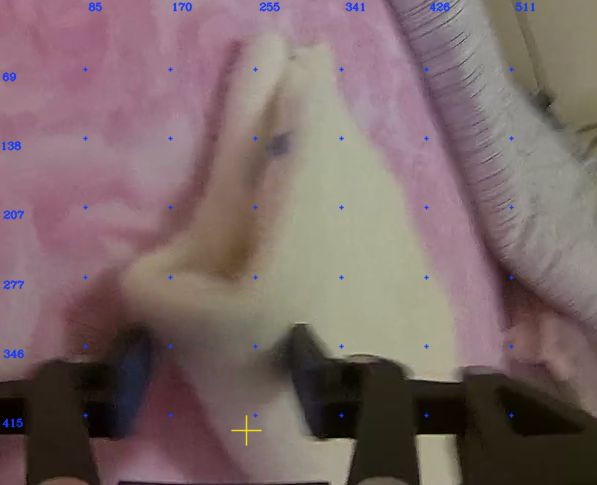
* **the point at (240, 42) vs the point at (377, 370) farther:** The point at (240, 42).
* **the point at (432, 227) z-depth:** 0.630 m.
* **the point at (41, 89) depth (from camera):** 0.150 m.
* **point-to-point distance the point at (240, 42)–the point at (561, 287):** 0.867 m.
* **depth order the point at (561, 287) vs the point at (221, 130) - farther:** The point at (561, 287).
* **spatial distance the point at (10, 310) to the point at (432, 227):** 0.556 m.
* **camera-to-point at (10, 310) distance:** 0.126 m.
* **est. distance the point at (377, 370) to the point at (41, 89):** 0.127 m.
